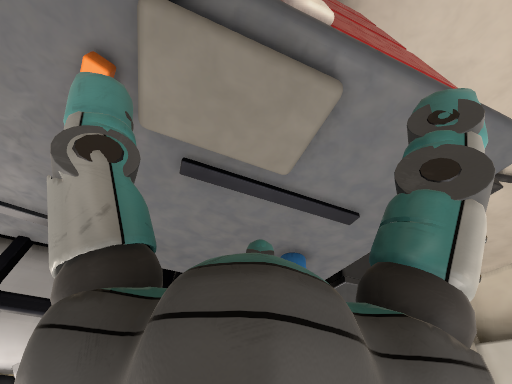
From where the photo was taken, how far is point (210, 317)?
28 millimetres

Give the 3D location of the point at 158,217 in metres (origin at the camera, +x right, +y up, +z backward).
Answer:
(-0.227, -0.059, -0.525)

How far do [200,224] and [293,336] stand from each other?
0.528 meters

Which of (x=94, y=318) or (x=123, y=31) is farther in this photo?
(x=123, y=31)

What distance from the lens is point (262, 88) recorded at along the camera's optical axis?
10.47 inches

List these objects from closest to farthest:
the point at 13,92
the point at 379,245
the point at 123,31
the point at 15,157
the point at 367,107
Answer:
the point at 379,245 → the point at 123,31 → the point at 367,107 → the point at 13,92 → the point at 15,157

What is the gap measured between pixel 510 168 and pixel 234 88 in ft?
7.428

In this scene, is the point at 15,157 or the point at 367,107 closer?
the point at 367,107

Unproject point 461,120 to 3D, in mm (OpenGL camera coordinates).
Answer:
(67, 23, -74)

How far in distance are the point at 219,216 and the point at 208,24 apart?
1.173 ft

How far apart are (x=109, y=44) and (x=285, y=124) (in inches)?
9.14

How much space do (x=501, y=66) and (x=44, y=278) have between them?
2.656m

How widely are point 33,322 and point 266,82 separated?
63.35 inches

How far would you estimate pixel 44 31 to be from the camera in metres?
0.263

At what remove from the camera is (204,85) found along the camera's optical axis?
268 mm

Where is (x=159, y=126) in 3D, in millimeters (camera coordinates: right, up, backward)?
(-134, 91, -314)

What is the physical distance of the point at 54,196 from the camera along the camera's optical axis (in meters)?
0.060

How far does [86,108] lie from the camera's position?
0.256ft

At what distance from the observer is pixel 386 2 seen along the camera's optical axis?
100.4cm

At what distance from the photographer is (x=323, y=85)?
26.0 cm

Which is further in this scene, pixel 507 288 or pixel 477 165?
pixel 507 288

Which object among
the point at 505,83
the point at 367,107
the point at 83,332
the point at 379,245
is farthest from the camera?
the point at 505,83

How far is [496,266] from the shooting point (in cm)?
259.3
